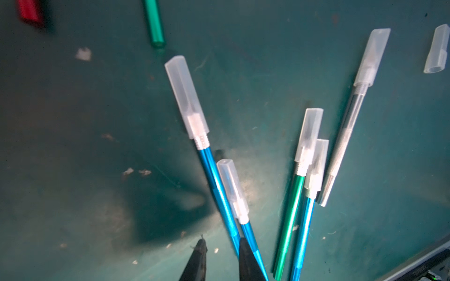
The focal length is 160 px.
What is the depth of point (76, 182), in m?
0.085
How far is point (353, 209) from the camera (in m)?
0.166
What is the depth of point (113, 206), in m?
0.093
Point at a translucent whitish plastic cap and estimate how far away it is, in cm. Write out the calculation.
Pixel: (177, 69)
Opposite edges: (176, 100), (196, 93)
Span in the image = sqrt((196 - 176)^2 + (100 - 93)^2) = 21 px
True span ≈ 1.2 cm
Distance = focal length * true span / span in the image = 160 * 1.2 / 21 = 9.1 cm
